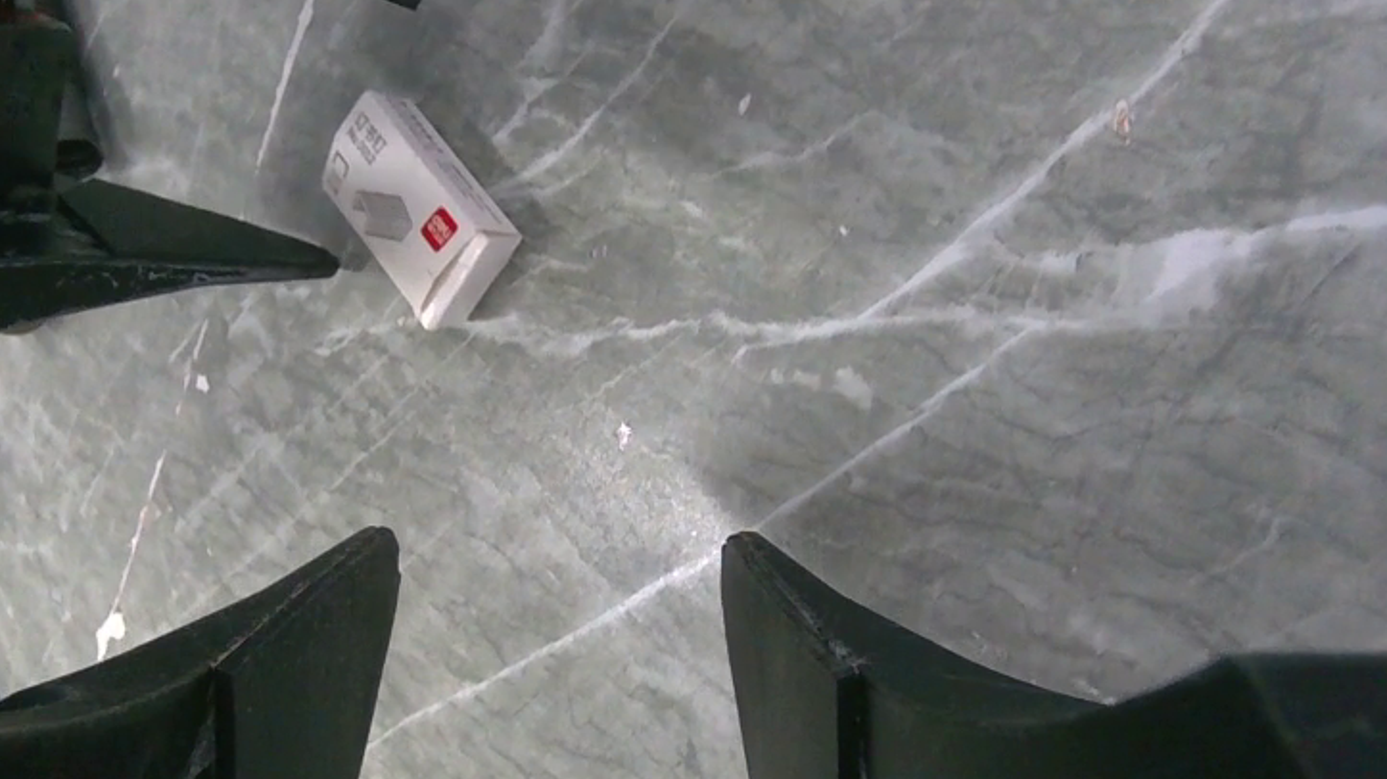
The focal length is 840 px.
the small white staple box seen at column 442, row 238 measured width = 0.032m.
